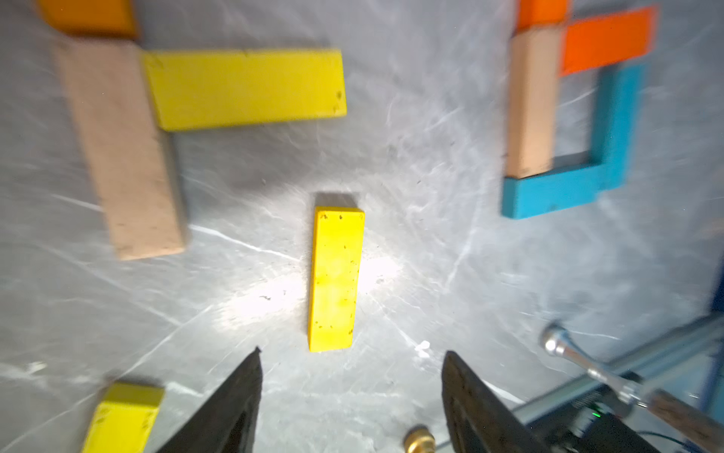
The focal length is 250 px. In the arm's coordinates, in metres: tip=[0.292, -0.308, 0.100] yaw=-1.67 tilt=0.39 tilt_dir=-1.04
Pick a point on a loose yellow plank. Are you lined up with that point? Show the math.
Loose yellow plank: at (335, 278)
Going straight down, the gripper lands at: (319, 283)
Error right in the picture: about 0.010 m
Error up in the picture: about 0.002 m
Picture right, in the arm's axes = (cos(yaw), sin(yaw)) = (cos(-1.67), sin(-1.67)) = (-0.099, -0.995)
Picture up, in the arm's axes = (-sin(yaw), cos(yaw)) = (0.995, -0.099)
Move = error right * picture right + error up * picture up = 0.010 * (-0.099, -0.995) + 0.002 * (0.995, -0.099) = (0.001, -0.010) m
Goal = tip + move = (0.292, -0.308) + (0.001, -0.010) = (0.293, -0.318) m
Distance to move = sqrt(0.001^2 + (-0.010)^2) = 0.010 m
Lined up (within 0.02 m)? 0.010 < 0.02, so yes
